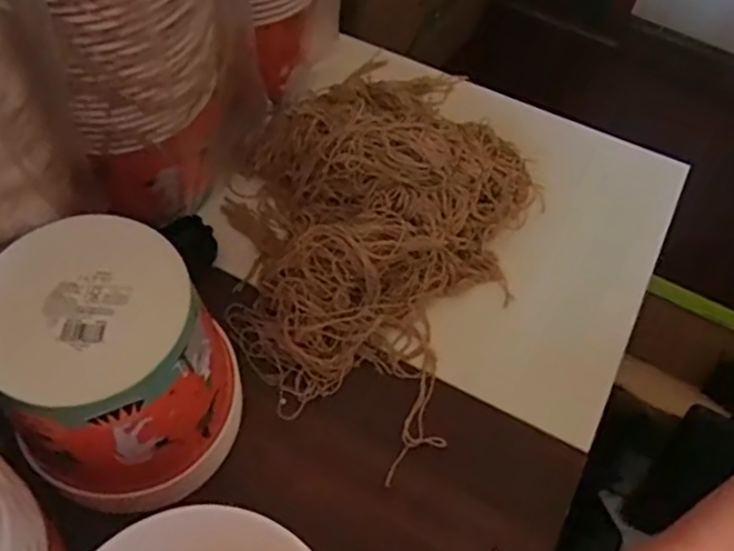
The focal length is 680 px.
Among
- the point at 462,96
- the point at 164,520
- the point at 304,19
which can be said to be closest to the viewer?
the point at 164,520

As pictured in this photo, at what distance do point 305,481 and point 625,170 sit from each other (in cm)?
45.6

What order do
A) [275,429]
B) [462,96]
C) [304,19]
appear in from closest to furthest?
[275,429]
[304,19]
[462,96]

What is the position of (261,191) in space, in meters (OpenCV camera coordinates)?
(-0.103, -0.082, 0.665)

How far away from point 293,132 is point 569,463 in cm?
37.7

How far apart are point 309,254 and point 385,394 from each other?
0.131 m

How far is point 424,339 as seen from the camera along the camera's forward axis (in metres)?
0.592

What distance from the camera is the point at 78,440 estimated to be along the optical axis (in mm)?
400

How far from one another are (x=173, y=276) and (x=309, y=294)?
16.8cm

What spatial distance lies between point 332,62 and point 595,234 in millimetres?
329

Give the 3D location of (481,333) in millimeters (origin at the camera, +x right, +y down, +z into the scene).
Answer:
(100, 51, 607)

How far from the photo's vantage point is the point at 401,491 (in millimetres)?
524

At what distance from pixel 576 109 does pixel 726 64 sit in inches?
19.87

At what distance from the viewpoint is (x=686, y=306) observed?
91.5 cm

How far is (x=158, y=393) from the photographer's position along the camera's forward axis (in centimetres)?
39.7

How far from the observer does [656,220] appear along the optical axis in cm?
70.4

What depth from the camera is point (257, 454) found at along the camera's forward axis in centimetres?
51.6

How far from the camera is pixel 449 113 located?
2.468 feet

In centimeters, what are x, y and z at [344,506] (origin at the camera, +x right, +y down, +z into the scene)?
(-1.7, 17.3, 51.2)

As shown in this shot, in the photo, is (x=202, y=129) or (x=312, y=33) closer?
(x=202, y=129)

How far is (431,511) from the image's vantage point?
20.51 inches

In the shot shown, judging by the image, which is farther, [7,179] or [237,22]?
[237,22]

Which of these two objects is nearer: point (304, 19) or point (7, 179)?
point (7, 179)
